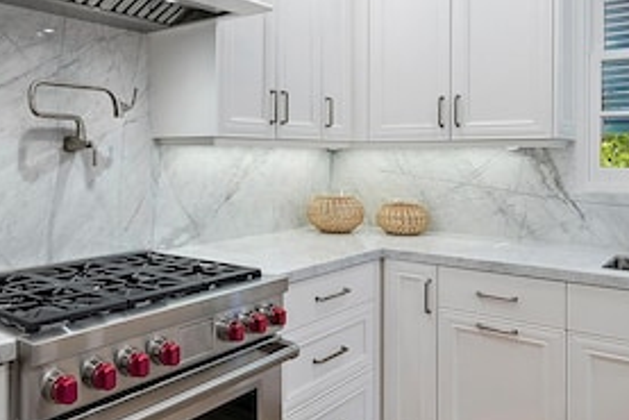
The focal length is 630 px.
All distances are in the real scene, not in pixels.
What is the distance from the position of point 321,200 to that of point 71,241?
1364 mm

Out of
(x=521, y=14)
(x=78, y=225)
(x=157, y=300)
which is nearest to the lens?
(x=157, y=300)

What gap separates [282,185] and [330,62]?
67cm

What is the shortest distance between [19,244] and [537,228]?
2269 millimetres

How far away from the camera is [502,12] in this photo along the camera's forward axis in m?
2.79

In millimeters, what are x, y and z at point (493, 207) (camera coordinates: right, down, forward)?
(821, -25, 3186)

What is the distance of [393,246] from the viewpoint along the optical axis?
2905 mm

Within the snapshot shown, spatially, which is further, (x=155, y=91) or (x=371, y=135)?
(x=371, y=135)

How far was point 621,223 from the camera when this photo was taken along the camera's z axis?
2938 millimetres

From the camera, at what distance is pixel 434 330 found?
2.74m

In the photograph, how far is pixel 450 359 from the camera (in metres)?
2.72

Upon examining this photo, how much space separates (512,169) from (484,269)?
0.74m

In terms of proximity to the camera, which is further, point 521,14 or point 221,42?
point 521,14

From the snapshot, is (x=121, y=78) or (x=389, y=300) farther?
(x=389, y=300)

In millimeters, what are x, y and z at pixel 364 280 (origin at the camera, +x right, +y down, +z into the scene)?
(183, 282, 2717)

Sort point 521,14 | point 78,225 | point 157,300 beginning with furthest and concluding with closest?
point 521,14 > point 78,225 > point 157,300

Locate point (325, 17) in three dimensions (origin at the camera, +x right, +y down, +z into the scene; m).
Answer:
(0.04, -0.90, 2.92)

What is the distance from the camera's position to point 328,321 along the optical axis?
2477 millimetres

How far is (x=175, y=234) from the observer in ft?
8.56

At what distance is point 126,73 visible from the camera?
2336 millimetres

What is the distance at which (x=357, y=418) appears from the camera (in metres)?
2.73

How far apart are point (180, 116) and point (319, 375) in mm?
1108

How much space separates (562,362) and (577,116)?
3.82 ft
